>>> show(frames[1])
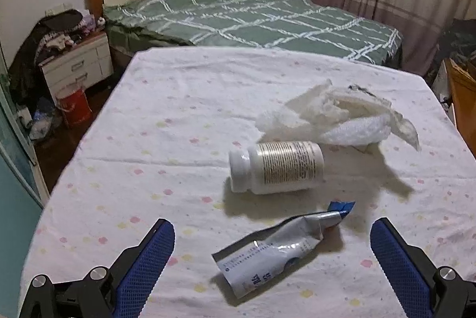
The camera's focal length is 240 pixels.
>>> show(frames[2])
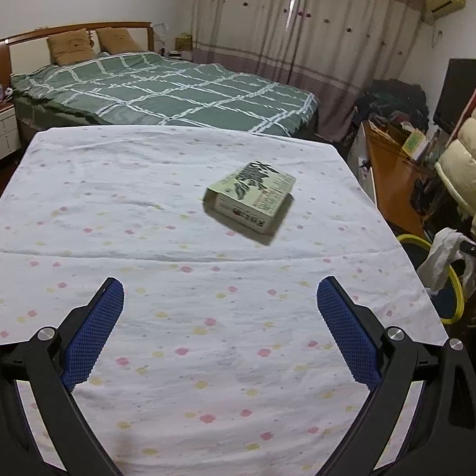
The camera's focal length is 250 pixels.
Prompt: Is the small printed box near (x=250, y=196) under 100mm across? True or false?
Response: True.

